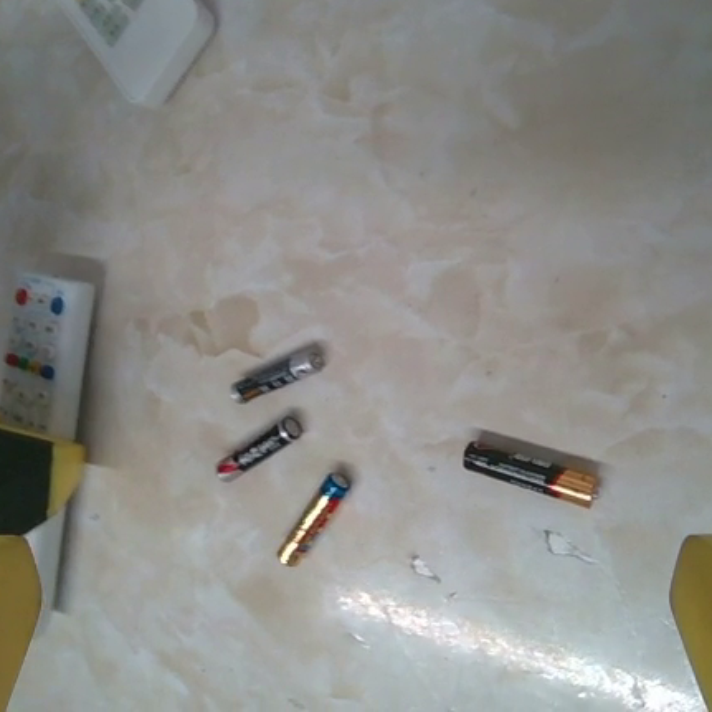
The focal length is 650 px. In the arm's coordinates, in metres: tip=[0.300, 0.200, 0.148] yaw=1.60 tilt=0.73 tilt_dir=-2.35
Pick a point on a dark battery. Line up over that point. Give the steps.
Dark battery: at (526, 471)
Where the gripper would land: (574, 450)
Offset right in the picture ≈ -0.014 m
Offset up in the picture ≈ -0.007 m
Picture right, in the arm's axes = (cos(yaw), sin(yaw)) = (cos(1.60), sin(1.60)) = (-0.029, 1.000)
Picture up, in the arm's axes = (-sin(yaw), cos(yaw)) = (-1.000, -0.029)
Move = offset right × picture right + offset up × picture up = -0.014 × (-0.029, 1.000) + (-0.007) × (-1.000, -0.029) = (0.007, -0.014) m
Goal = tip + move = (0.300, 0.200) + (0.007, -0.014) = (0.307, 0.186) m
Distance to move = √(0.007² + (-0.014)²) = 0.016 m
Lined up before the move (within 0.02 m)? 0.016 < 0.02, so yes
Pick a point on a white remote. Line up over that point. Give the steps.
White remote: at (144, 25)
Where the gripper would land: (574, 450)
Offset right in the picture ≈ -0.181 m
Offset up in the picture ≈ 0.181 m
Picture right, in the arm's axes = (cos(yaw), sin(yaw)) = (cos(1.60), sin(1.60)) = (-0.029, 1.000)
Picture up, in the arm's axes = (-sin(yaw), cos(yaw)) = (-1.000, -0.029)
Move = offset right × picture right + offset up × picture up = -0.181 × (-0.029, 1.000) + 0.181 × (-1.000, -0.029) = (-0.176, -0.186) m
Goal = tip + move = (0.300, 0.200) + (-0.176, -0.186) = (0.124, 0.014) m
Distance to move = √((-0.176)² + (-0.186)²) = 0.256 m
Lined up before the move (within 0.02 m)? 0.256 ≥ 0.02, so no
